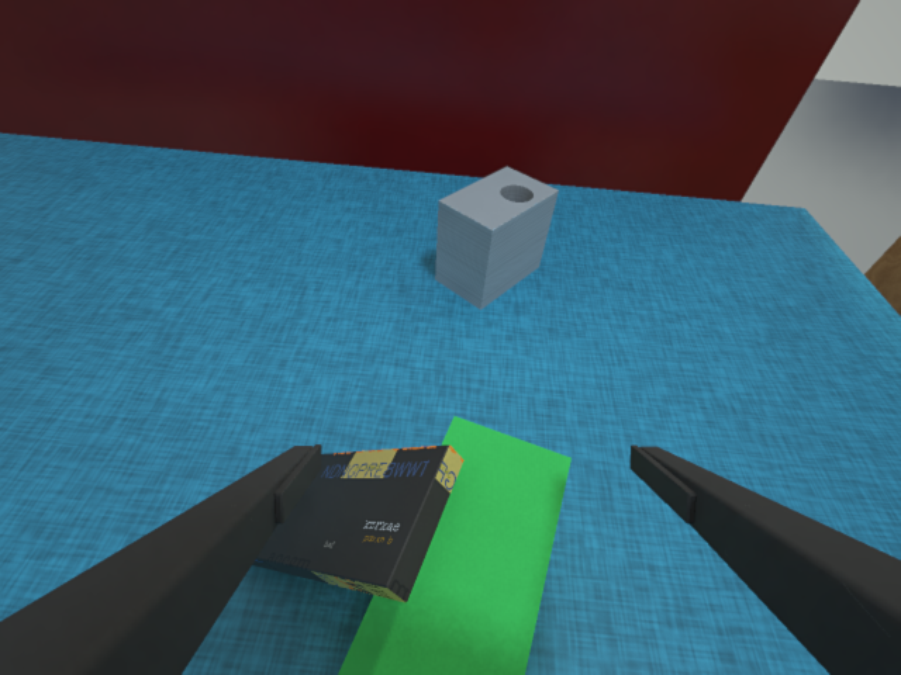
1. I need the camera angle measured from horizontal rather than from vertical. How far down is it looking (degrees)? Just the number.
47
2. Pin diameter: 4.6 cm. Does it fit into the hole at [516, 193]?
no
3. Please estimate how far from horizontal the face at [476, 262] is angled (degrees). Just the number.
90
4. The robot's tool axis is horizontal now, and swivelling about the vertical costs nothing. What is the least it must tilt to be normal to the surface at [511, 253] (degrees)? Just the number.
0
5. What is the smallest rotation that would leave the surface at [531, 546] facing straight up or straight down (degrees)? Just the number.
0
